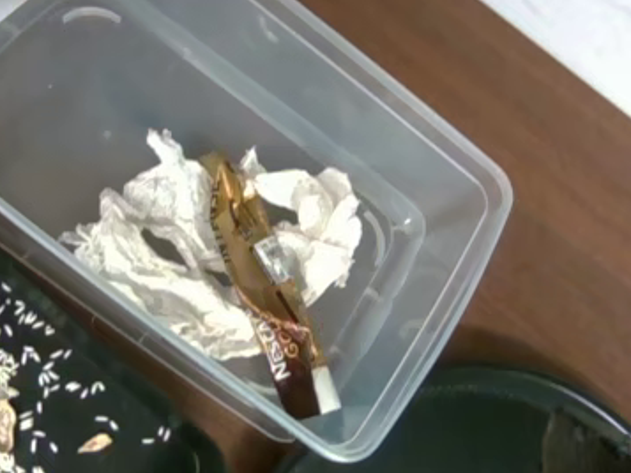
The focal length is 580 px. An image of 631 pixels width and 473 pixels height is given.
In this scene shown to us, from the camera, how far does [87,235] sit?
1.068ft

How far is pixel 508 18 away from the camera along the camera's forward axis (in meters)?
0.515

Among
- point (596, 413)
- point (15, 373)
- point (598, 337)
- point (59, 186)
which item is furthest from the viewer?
point (598, 337)

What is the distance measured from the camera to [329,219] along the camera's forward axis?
35.9 cm

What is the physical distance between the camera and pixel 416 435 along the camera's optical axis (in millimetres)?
379

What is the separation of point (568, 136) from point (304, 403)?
0.335m

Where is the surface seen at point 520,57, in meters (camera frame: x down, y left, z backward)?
(-0.154, -0.175, -0.508)

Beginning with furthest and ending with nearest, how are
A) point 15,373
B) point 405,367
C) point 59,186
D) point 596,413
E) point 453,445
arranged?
point 596,413, point 453,445, point 59,186, point 15,373, point 405,367

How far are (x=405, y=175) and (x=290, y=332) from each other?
135 millimetres

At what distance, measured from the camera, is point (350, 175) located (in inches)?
16.14

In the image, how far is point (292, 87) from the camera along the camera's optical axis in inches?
14.95

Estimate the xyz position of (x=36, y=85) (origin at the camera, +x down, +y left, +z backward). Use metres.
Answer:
(-0.098, 0.182, -0.359)

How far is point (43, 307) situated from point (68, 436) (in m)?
0.075

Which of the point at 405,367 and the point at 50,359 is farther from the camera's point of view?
the point at 50,359

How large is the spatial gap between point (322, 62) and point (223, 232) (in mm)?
117

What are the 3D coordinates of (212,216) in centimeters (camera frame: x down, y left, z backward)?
(-1.2, 6.4, -35.1)

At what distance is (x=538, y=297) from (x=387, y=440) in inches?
6.52

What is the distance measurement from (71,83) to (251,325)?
19.9 centimetres

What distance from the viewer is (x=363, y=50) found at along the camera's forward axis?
1.511 feet

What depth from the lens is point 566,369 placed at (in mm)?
437

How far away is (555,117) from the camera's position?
50.2 cm

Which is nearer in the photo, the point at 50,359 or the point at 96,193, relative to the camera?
the point at 50,359

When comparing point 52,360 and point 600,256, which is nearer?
point 52,360
